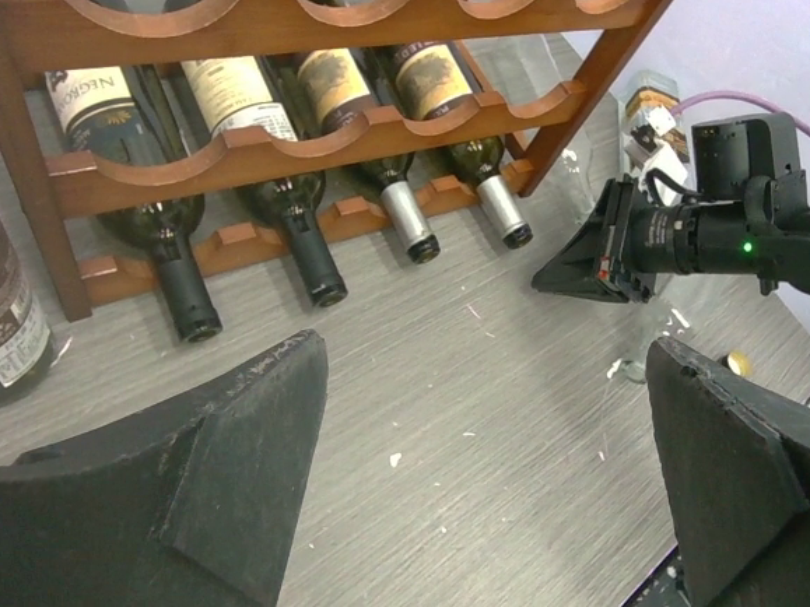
Query: Looking through the wrist camera, on which side of the gripper would you not find the green wine bottle at pixel (344,88): left or right?
Result: right
Query: Compared with panning right, does panning the camera left carry more or less chance of the rack at pixel (27,27) blocking the middle of the view?
Result: more
